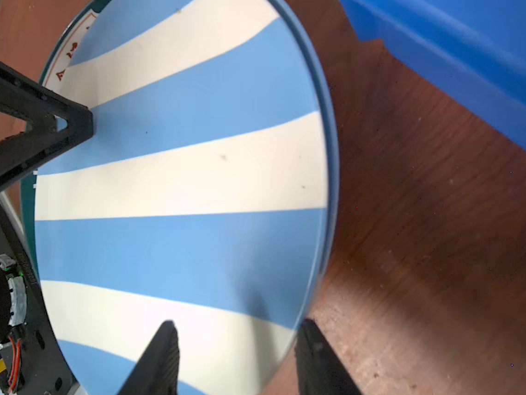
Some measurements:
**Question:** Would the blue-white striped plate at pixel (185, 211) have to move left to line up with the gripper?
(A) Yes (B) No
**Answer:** (B)

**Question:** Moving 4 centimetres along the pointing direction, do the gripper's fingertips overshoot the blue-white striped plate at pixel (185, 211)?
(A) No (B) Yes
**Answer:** (A)

